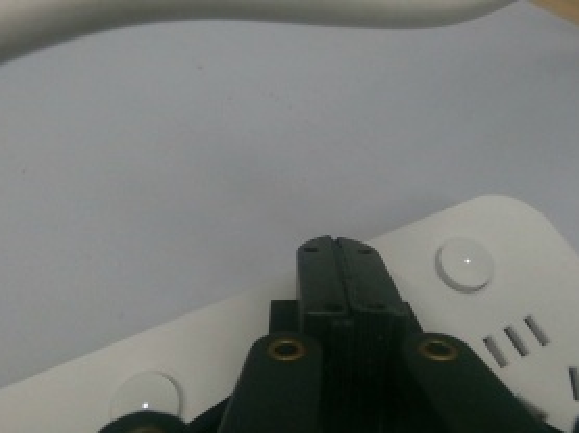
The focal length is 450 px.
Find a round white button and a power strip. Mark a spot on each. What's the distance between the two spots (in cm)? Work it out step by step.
Round white button: pixel (465, 265), depth ~ 11.9 cm
Power strip: pixel (498, 286), depth ~ 11.9 cm
Difference across the image ~ 1.0 cm
Depth difference = 11.9 - 11.9 = 0.0 cm
Total distance = sqrt(difference across the image**2 + depth difference**2) = sqrt(1.0**2 + 0.0**2) = 1.0 cm
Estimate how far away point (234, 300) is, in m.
0.112
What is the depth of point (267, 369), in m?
0.066
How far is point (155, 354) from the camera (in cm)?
10.5
